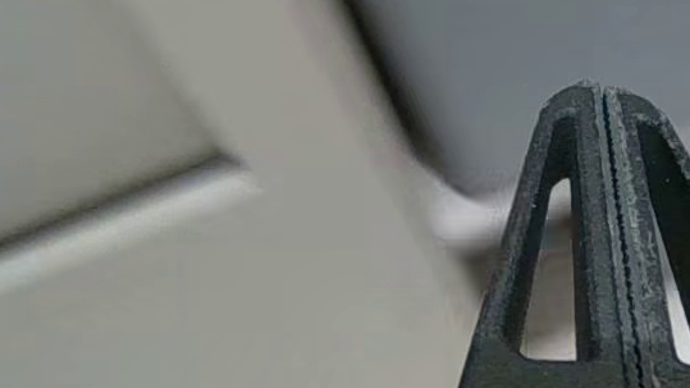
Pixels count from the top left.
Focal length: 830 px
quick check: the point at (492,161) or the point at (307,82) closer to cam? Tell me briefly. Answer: Looks like the point at (307,82).
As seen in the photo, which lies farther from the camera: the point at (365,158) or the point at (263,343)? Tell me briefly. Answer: The point at (263,343).
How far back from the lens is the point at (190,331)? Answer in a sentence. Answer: The point at (190,331) sits about 432 mm away.
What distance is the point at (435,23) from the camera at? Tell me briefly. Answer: Somewhere near 334 mm.
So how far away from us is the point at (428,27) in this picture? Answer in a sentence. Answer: That's 336 mm.
